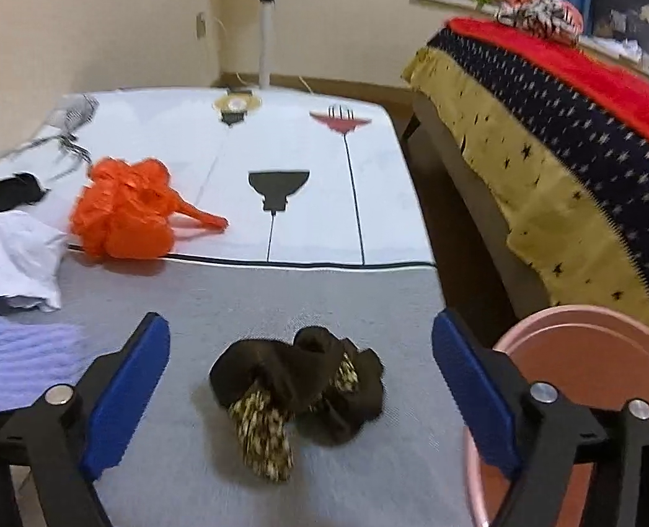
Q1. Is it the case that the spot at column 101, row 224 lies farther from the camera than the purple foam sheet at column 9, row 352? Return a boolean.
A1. True

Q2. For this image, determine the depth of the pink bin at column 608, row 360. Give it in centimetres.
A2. Approx. 26.0cm.

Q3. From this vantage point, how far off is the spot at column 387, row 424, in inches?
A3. Approx. 7.2in.

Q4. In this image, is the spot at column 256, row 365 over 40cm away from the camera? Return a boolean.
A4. False

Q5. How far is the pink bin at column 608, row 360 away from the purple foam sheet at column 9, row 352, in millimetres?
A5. Approx. 441mm.

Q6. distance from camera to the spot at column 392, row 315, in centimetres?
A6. Approx. 23.7cm.

